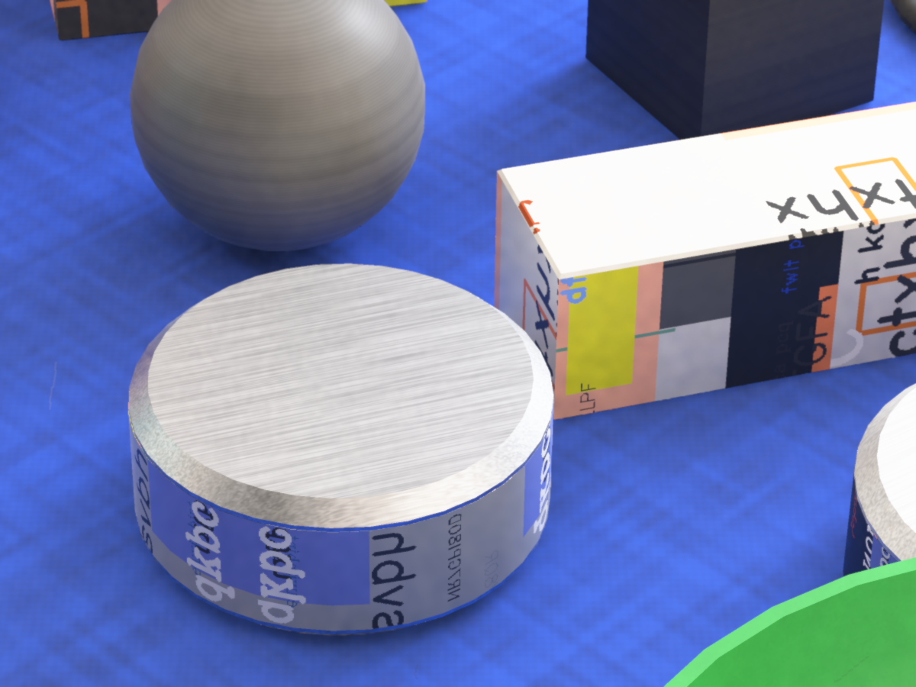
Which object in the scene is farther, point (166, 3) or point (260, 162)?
point (166, 3)

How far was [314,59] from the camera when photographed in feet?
2.224

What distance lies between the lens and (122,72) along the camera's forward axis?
0.782 m

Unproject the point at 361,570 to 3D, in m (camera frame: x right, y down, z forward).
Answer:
(-0.019, 0.044, 0.601)

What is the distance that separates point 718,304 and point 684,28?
0.101 meters

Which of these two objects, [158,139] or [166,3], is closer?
[158,139]

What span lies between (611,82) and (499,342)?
162mm

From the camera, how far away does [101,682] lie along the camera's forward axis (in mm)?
605

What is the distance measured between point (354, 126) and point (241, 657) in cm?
13.1

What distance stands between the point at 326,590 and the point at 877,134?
0.573 ft

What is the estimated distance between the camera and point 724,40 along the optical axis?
0.737 metres

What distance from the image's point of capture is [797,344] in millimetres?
679

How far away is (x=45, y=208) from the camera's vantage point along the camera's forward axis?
734 mm

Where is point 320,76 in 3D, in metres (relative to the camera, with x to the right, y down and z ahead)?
(-0.030, -0.058, 0.678)

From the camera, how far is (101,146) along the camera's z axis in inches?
29.73

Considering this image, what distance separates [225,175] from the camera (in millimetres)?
683

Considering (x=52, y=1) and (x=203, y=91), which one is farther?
(x=52, y=1)

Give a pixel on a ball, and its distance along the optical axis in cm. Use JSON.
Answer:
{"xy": [278, 116], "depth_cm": 67.6}
